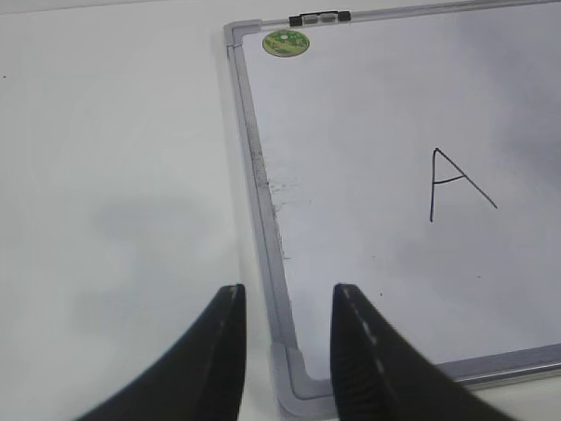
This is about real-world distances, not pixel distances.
1. What's the straight distance from point x=494, y=241 over to point x=467, y=241? Reply in plain English.
0.8 in
2. Find a round green sticker and give the pixel.
x=287, y=44
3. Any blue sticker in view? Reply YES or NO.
NO
4. What is the Euclidean distance between point x=420, y=342 and point x=430, y=32? Reply in plain English.
About 15.4 in.
